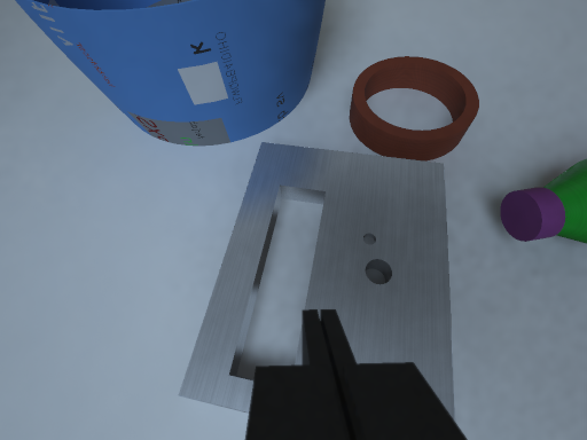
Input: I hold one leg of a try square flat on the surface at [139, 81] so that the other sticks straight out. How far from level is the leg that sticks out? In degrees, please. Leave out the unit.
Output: 8
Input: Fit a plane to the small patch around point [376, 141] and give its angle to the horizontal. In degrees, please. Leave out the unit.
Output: 90
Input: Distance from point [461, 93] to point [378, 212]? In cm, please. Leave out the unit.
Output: 12.9
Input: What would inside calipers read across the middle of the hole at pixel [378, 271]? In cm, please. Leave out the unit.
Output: 1.5
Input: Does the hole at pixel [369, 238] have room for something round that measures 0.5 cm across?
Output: yes
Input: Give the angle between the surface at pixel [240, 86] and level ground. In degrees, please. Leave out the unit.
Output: 81
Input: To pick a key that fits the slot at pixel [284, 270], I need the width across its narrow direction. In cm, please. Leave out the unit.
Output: 3.2
